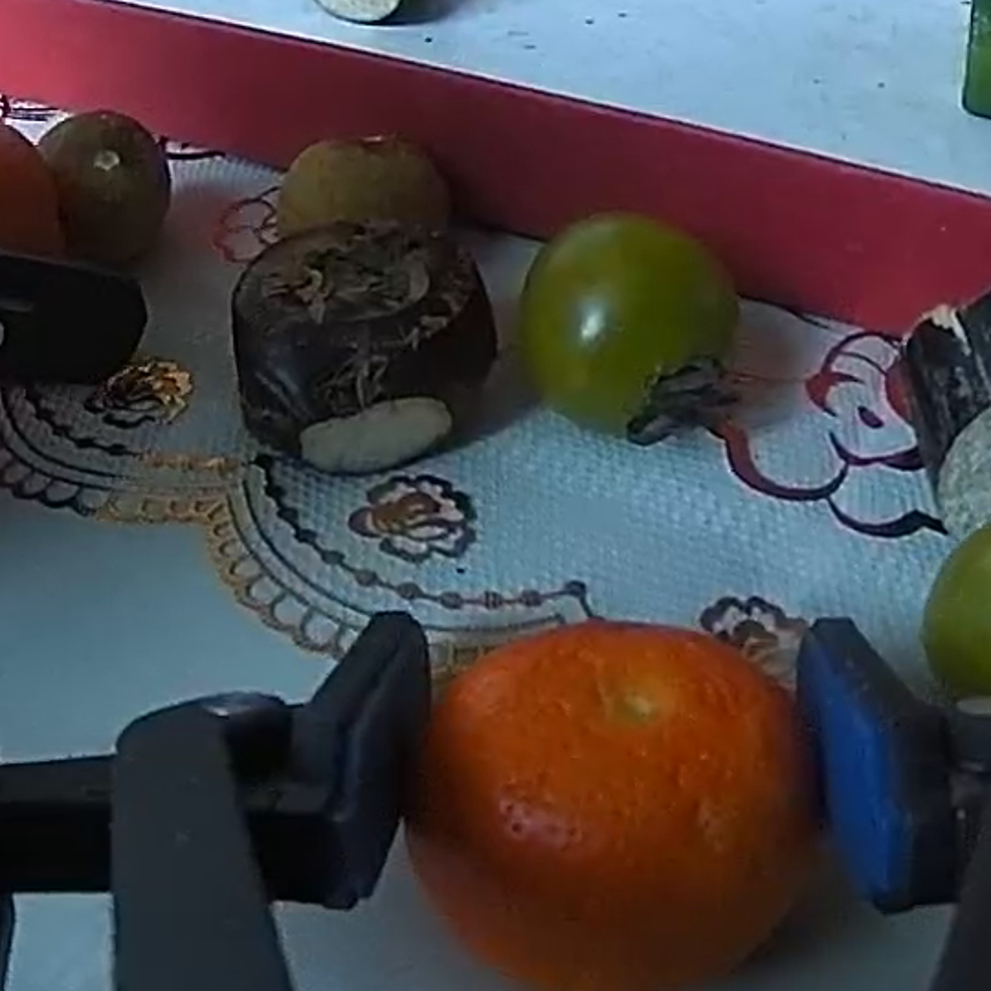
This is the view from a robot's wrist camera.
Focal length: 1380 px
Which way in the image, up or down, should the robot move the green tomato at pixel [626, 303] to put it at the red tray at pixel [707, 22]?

Up.

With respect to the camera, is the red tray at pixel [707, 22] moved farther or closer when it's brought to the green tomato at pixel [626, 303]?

Closer.

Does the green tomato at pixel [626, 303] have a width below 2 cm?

Nope.

